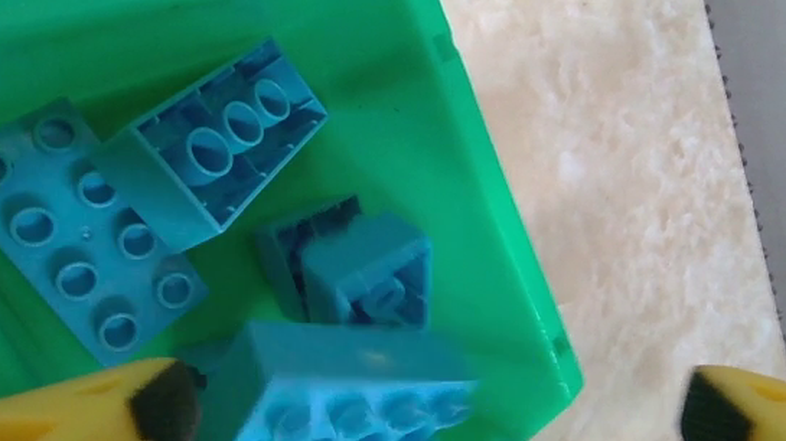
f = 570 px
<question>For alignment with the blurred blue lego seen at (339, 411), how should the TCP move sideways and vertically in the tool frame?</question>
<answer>Move 2.3 centimeters to the left and 3.6 centimeters down.</answer>
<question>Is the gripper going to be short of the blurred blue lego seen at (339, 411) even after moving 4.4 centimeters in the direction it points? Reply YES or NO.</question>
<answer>NO</answer>
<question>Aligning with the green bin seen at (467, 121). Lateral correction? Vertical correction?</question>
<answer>Jog 0.8 centimeters to the right and 2.2 centimeters up.</answer>
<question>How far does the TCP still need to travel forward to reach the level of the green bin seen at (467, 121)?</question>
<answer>Close to 6.9 centimeters.</answer>
